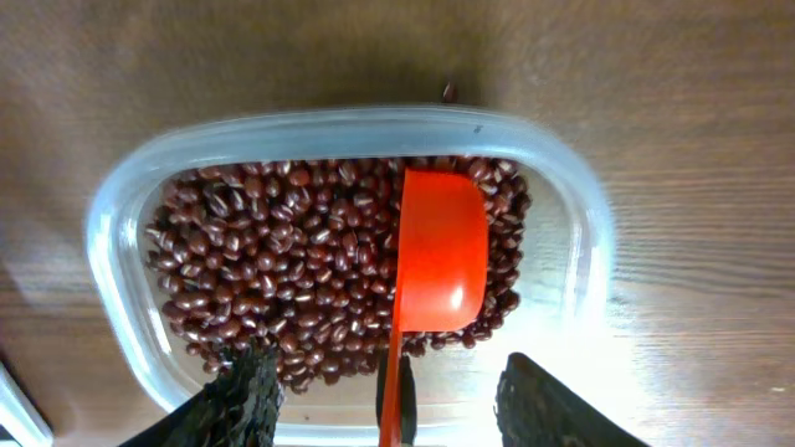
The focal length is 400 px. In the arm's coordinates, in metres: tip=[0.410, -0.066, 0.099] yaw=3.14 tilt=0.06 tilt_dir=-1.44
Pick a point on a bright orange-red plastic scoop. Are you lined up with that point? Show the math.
Bright orange-red plastic scoop: at (442, 243)
Where the gripper would land: (395, 289)
Gap right in the picture ~ 0.015 m
Gap up in the picture ~ 0.015 m
Picture right, in the arm's axes = (cos(yaw), sin(yaw)) = (cos(3.14), sin(3.14)) = (-1.000, 0.002)
Picture up, in the arm's axes = (-sin(yaw), cos(yaw)) = (-0.002, -1.000)
Move = gap right * picture right + gap up * picture up = 0.015 * (-1.000, 0.002) + 0.015 * (-0.002, -1.000) = (-0.015, -0.015) m
Goal = tip + move = (0.410, -0.066) + (-0.015, -0.015) = (0.395, -0.081) m
Length of the move = sqrt((-0.015)**2 + (-0.015)**2) = 0.021 m
Lined up (within 0.02 m)? 0.021 >= 0.02, so no
